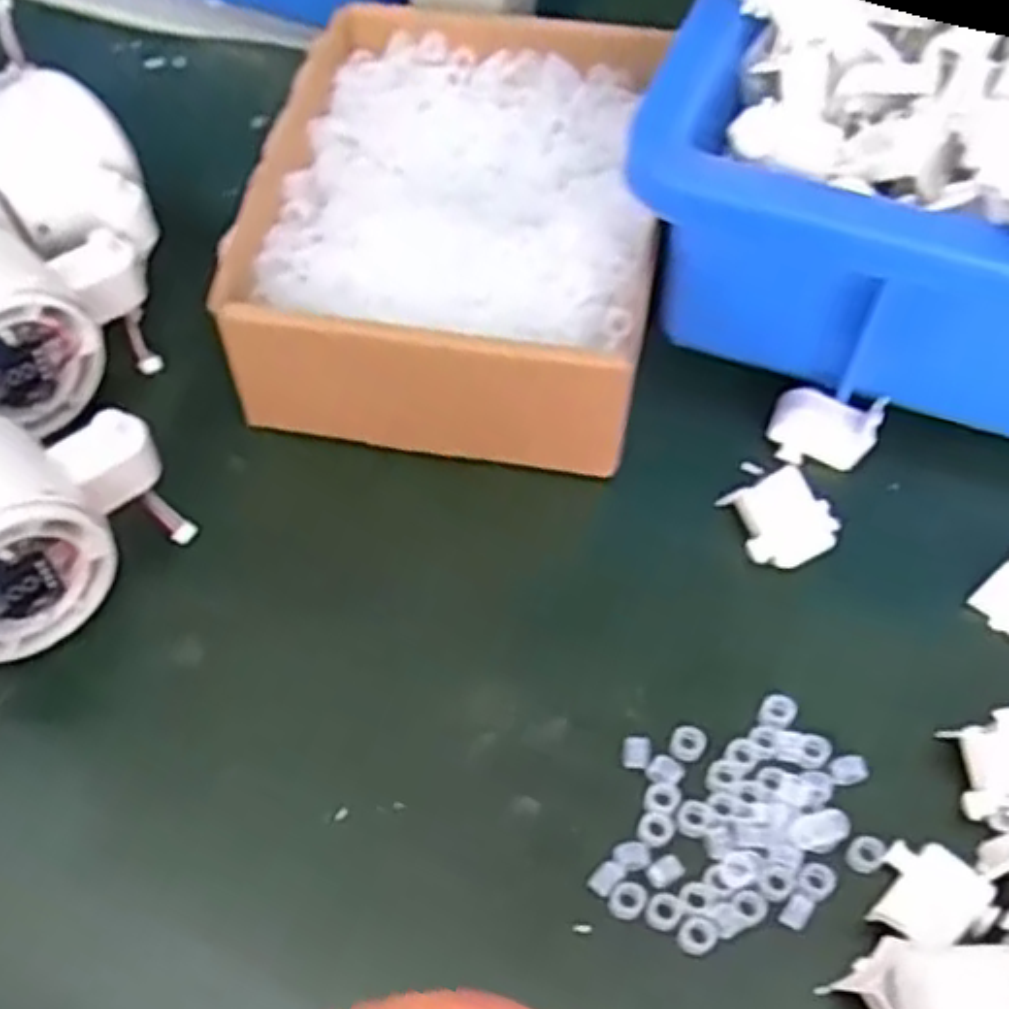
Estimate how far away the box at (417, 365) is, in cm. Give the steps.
Edge pixels: (468, 12), (408, 452)
Actual size: about 15.8 cm
Apparent size = sqrt((468 - 408)^2 + (452 - 12)^2) = 444 px
Focal length: about 1100 px
Distance from the camera = focal length * actual size / apparent size = 1100 * 15.8 / 444 = 39.1 cm
